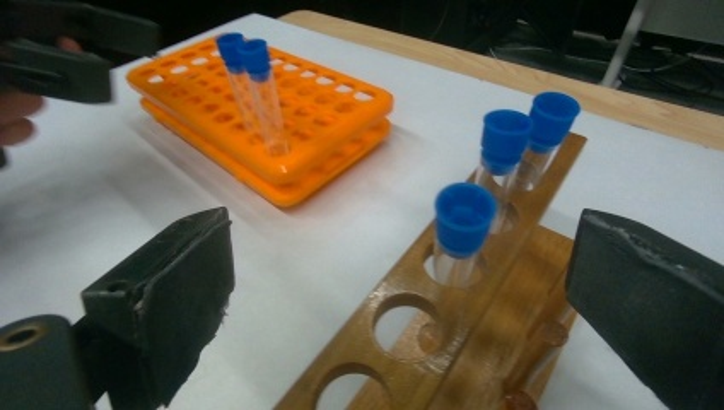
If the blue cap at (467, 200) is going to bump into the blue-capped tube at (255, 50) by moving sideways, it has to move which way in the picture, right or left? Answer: left
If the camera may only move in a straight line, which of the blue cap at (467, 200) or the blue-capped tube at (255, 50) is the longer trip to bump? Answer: the blue-capped tube
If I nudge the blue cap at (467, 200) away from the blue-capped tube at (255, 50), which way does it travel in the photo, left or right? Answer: right
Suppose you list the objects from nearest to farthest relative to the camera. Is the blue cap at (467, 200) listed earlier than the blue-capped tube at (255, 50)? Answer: yes
